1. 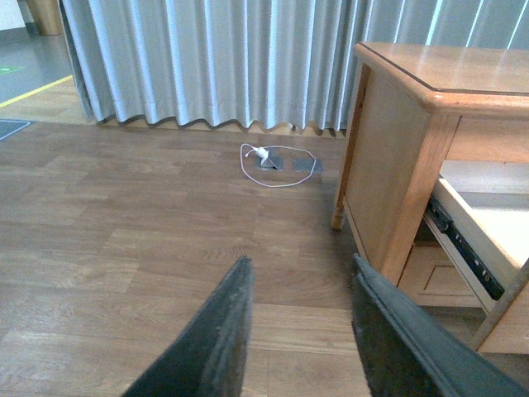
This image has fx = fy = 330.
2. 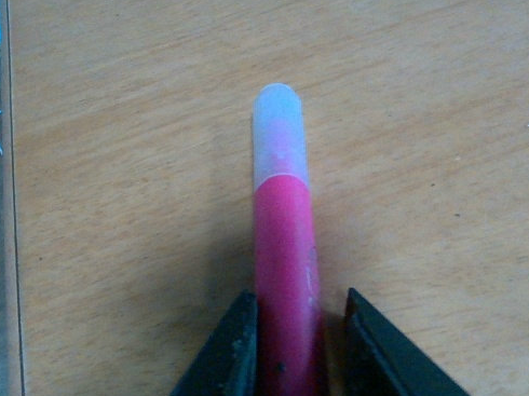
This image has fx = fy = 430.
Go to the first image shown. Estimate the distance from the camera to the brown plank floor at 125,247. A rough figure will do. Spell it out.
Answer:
Ninety-one centimetres.
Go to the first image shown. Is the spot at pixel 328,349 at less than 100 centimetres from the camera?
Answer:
Yes.
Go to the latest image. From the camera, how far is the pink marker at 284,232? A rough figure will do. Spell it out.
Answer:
Ten centimetres.
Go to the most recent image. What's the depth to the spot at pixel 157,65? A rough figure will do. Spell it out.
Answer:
Sixteen centimetres.
